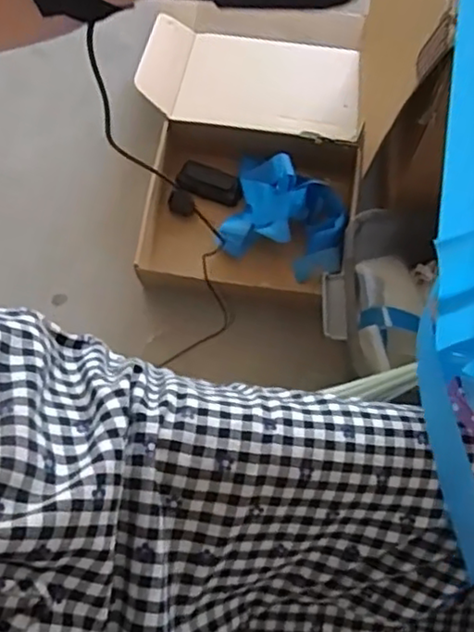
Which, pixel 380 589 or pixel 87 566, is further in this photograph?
pixel 380 589

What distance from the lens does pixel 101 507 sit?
35.1cm

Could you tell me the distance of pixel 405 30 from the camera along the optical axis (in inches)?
70.44

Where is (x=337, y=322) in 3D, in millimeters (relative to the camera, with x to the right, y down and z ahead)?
(136, 10, 848)

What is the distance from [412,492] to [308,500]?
77mm

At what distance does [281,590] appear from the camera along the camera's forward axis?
0.456 m

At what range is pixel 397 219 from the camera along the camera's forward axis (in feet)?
2.984

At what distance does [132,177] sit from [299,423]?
801mm

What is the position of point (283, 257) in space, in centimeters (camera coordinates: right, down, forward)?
(7.8, -9.6, 104.2)

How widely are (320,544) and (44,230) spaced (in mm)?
851

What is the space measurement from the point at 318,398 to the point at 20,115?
89.1cm

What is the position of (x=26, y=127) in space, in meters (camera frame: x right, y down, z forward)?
(-0.361, -0.324, 1.135)

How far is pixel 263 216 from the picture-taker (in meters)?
1.019

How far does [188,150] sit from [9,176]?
1.047 ft

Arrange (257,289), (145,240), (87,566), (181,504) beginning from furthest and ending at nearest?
(145,240) → (257,289) → (181,504) → (87,566)

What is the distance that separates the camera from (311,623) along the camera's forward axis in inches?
18.70

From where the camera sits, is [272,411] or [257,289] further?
[257,289]

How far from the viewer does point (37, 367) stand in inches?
15.51

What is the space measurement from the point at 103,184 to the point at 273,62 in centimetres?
37.3

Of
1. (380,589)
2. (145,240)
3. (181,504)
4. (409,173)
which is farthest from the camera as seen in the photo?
(145,240)

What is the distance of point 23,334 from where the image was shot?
0.410m

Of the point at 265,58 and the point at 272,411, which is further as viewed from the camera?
the point at 265,58

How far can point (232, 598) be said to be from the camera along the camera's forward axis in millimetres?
439
